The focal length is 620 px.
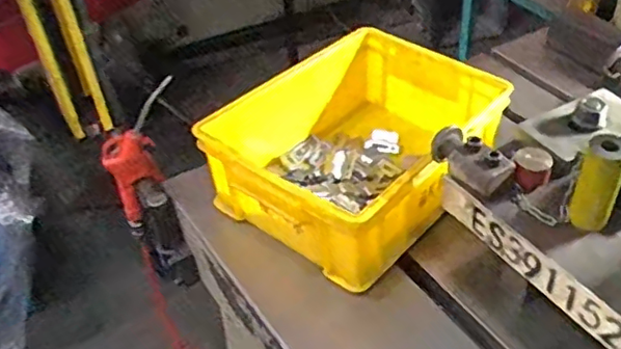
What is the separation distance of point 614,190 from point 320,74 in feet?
1.529

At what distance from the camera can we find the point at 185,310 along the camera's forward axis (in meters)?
1.889

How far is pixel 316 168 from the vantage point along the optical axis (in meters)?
0.856

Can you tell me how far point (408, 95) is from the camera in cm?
92.6

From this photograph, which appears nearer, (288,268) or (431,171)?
(431,171)

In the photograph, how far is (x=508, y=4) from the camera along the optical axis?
1688 mm

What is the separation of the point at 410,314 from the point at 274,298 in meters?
0.212

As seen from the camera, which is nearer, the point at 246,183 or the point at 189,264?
the point at 246,183

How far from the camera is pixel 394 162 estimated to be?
0.890 metres

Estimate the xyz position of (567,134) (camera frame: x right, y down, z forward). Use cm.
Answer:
(30.5, -4.8, 70.7)

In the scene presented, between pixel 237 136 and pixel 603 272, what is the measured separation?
45.7 cm

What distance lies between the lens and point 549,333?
2.127ft

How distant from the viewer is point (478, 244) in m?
0.756

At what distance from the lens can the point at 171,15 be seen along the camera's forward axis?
9.040ft

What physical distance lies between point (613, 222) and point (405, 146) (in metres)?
0.377

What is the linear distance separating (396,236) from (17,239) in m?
1.481

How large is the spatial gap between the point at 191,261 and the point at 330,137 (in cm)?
27.0

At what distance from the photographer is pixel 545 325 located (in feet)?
2.144

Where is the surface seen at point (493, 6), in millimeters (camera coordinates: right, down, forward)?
(515, -472, 1710)

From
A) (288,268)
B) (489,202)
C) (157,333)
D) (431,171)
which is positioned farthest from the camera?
(157,333)

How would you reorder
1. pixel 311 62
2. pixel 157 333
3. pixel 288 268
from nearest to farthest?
pixel 288 268, pixel 311 62, pixel 157 333

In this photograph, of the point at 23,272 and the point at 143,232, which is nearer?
the point at 143,232

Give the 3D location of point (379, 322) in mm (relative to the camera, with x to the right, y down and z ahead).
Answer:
(77, 165, 689)
